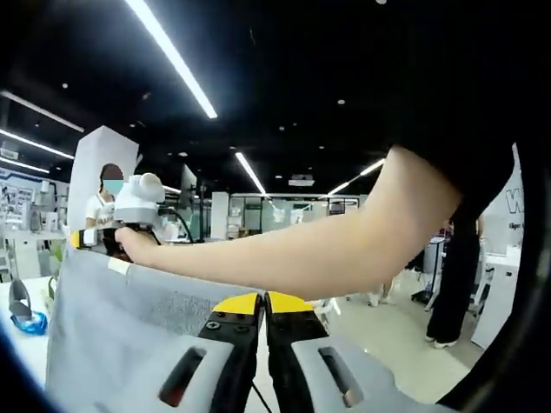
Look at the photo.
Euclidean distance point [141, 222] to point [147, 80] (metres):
2.67
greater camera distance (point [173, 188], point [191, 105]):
point [173, 188]
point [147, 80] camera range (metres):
1.57
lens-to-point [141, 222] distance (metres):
0.20
